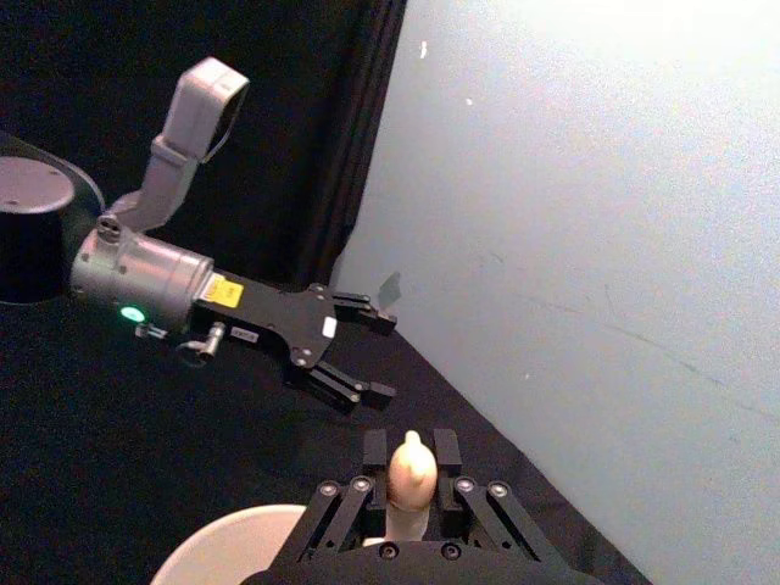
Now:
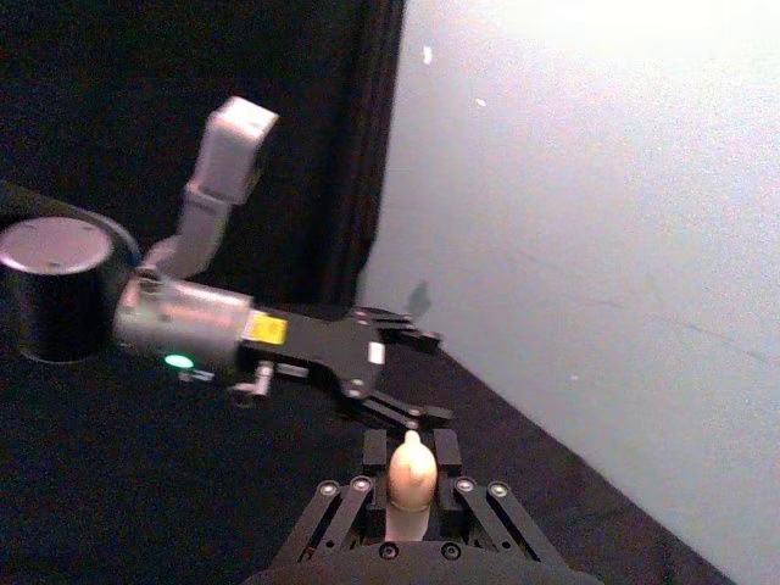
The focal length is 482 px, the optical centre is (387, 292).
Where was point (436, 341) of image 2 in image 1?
[393, 324]
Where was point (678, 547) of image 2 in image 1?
[601, 544]
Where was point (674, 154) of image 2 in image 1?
[641, 170]
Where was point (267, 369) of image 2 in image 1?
[219, 331]
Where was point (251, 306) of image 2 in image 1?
[210, 268]
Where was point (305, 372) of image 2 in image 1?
[256, 337]
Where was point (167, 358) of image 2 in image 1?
[122, 310]
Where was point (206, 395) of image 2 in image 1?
[160, 355]
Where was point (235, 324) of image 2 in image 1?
[192, 284]
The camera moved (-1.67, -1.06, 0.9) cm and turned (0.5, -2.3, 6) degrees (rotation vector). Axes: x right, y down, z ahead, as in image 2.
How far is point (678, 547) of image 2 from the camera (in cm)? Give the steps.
In image 1: (601, 544)
Lens distortion: small
With the camera's turn undone = (601, 544) rotated by (-0.5, 2.3, -6) degrees = (652, 529)
Disparity in x = 652 - 678 = -26 px
Pixels from centre = 652 - 387 = 265 px
Depth = (focal length · move right - pixels from centre · move ahead) / disparity = (482 · (-1.67) - 265 · 0.9) / (-26) = (-804.94 - 238.5) / (-26) = -1043.44 / (-26) = 40.1 cm
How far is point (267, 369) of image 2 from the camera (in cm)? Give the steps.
In image 1: (219, 331)
Lens distortion: small
With the camera's turn undone = (219, 331) rotated by (-0.5, 2.3, -6) degrees = (245, 351)
Disparity in x = 245 - 267 = -22 px
Pixels from centre = 245 - 387 = -142 px
Depth = (focal length · move right - pixels from centre · move ahead) / disparity = (482 · (-1.67) - (-142) · 0.9) / (-22) = (-804.94 - (-127.8)) / (-22) = -677.14 / (-22) = 30.8 cm
